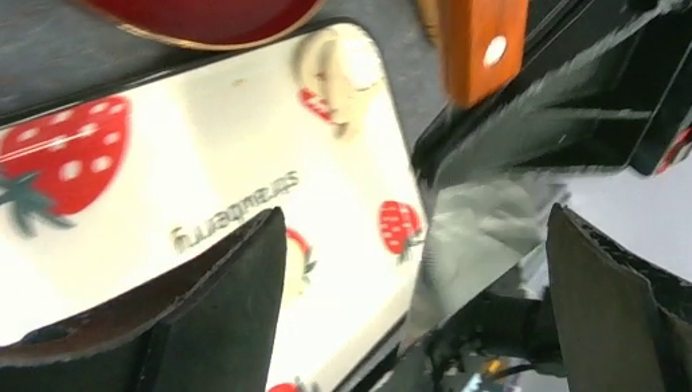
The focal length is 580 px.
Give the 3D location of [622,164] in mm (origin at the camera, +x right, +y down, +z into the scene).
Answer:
(96, -11, 191)

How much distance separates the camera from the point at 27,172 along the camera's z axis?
314 millimetres

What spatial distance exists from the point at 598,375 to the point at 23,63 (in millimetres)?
314

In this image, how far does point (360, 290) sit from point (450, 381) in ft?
0.522

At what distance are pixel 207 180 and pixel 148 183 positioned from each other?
0.040 m

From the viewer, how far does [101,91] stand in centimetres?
33.8

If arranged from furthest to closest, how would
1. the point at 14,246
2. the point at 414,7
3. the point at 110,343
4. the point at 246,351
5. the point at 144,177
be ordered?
the point at 414,7
the point at 144,177
the point at 14,246
the point at 246,351
the point at 110,343

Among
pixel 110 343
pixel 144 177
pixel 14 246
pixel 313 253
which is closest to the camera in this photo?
pixel 110 343

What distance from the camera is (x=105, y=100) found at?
0.334 metres

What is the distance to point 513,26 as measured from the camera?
0.460 ft

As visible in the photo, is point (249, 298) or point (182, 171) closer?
point (249, 298)

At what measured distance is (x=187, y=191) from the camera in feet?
1.253

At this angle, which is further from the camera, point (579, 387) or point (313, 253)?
point (313, 253)

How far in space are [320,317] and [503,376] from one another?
242 millimetres

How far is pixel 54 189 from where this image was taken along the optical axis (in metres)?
0.325

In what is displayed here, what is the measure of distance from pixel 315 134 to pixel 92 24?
17.6 cm

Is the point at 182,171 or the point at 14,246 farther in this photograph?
the point at 182,171

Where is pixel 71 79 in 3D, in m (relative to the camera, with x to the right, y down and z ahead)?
(-0.147, -0.064, 0.333)

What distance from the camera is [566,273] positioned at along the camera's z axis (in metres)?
0.127

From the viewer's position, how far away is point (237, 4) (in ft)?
1.328

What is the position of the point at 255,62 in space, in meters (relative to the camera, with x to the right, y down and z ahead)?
(-0.062, -0.095, 0.417)

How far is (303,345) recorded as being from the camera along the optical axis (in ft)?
1.478

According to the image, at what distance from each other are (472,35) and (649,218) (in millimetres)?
765
